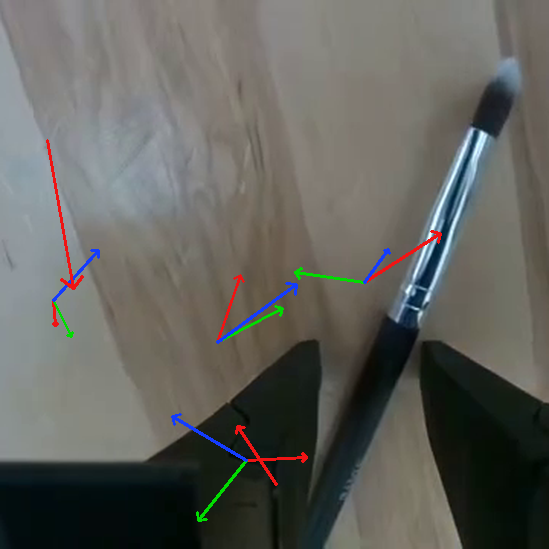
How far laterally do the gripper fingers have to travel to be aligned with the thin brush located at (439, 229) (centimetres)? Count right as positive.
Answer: 1.3
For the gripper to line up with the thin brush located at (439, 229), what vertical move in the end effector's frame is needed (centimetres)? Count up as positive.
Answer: 3.0
